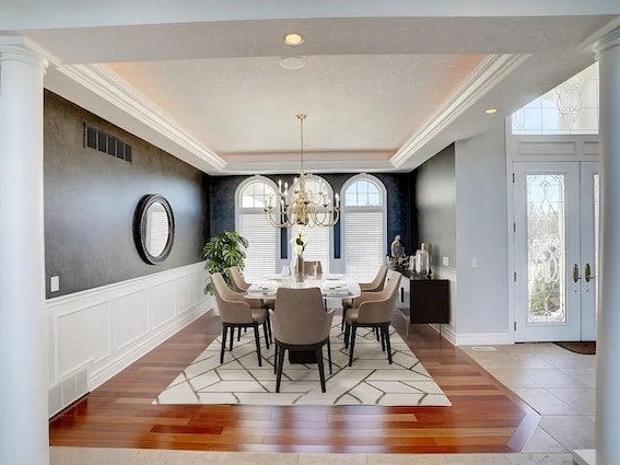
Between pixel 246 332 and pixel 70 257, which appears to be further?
pixel 246 332

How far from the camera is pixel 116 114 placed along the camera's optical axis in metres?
3.82

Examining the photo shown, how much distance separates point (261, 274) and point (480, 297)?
13.9ft

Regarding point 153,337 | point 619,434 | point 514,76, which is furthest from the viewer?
point 153,337

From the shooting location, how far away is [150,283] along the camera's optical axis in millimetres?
5009

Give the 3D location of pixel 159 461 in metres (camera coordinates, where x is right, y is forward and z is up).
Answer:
(-1.01, 2.57, -1.54)

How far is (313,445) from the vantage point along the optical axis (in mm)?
2729

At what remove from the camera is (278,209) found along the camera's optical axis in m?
7.66

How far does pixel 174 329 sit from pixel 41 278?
363 cm

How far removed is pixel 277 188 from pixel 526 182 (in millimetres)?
4379

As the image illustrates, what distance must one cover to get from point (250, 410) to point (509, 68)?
3.43 m

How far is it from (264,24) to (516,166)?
4.22 m

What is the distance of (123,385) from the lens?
150 inches

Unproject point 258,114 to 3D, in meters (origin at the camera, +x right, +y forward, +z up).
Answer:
(-0.63, 4.69, 1.45)

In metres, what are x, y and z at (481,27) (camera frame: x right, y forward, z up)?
(1.00, 2.22, 1.19)

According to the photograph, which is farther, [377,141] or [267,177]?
[267,177]

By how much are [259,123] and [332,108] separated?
1.09 m

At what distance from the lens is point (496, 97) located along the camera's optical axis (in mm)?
3454

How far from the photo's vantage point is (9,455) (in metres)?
2.21

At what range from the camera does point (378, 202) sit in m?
7.66

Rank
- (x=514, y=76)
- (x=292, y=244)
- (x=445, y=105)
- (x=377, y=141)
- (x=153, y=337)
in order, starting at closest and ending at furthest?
1. (x=514, y=76)
2. (x=445, y=105)
3. (x=153, y=337)
4. (x=377, y=141)
5. (x=292, y=244)

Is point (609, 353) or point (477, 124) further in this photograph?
point (477, 124)

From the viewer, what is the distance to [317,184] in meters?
7.64
